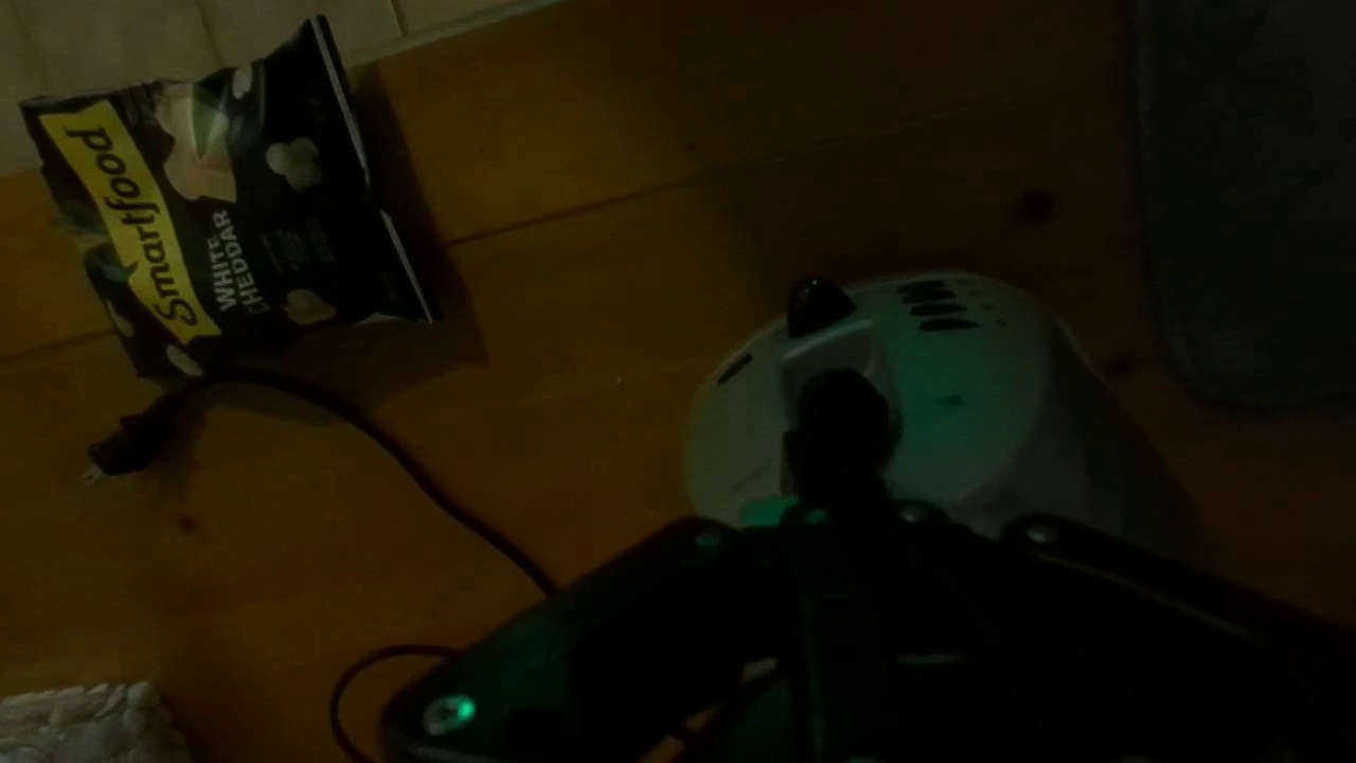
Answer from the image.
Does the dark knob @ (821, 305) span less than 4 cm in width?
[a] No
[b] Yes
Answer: b
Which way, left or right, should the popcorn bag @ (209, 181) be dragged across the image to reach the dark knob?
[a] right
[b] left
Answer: a
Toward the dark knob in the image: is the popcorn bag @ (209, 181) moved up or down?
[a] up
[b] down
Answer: b
